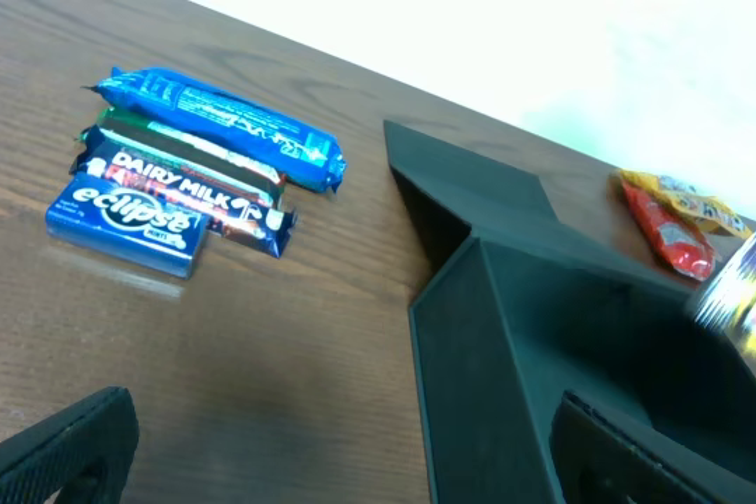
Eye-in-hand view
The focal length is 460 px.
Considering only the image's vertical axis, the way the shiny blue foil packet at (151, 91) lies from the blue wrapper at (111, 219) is up.
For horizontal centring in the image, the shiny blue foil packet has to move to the right.
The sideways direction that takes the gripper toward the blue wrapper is left.
